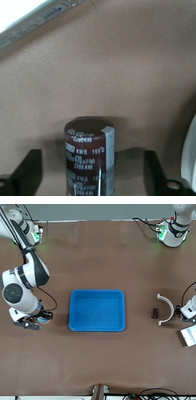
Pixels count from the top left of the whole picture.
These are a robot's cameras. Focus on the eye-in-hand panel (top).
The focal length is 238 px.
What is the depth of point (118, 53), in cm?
14.4
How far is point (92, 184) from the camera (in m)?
0.131
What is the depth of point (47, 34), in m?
0.144
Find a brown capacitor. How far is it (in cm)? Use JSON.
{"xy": [88, 156], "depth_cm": 12.8}
